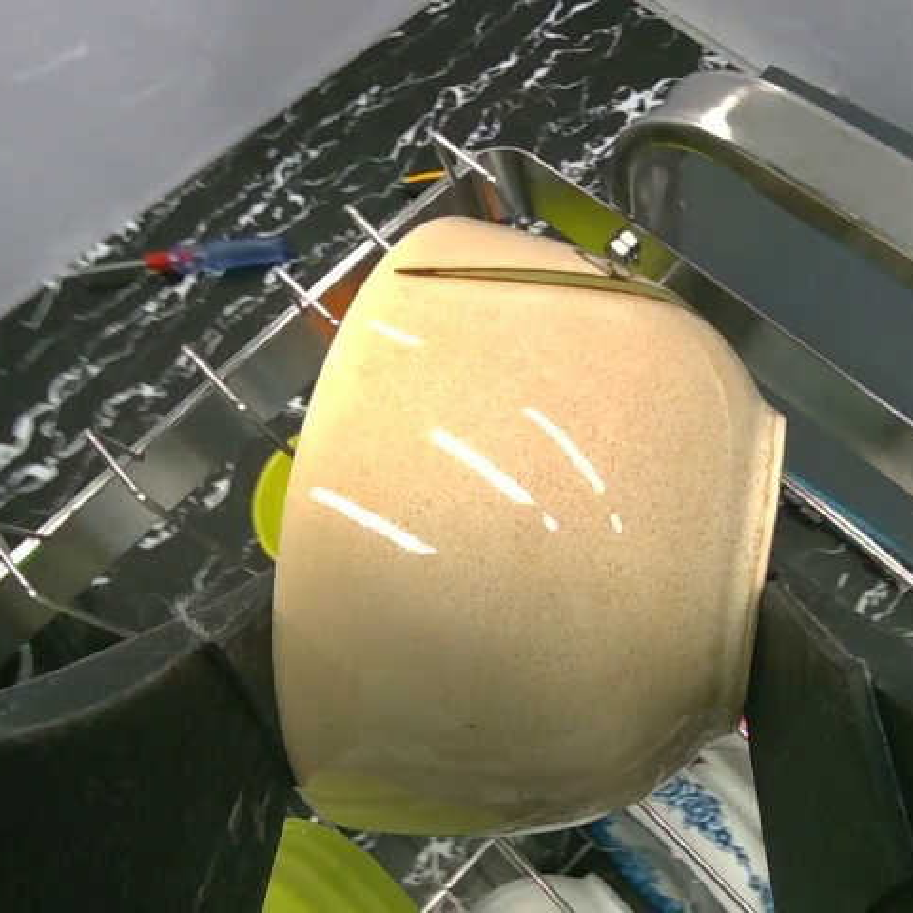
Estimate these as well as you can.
the beige bowl @ <533, 493> camera depth (millimeters):
110
the lime-yellow bowl @ <259, 518> camera depth (millimeters):
566
the screwdriver @ <225, 255> camera depth (millimeters):
694
the beige bowl @ <533, 493> width estimate (millimeters):
68
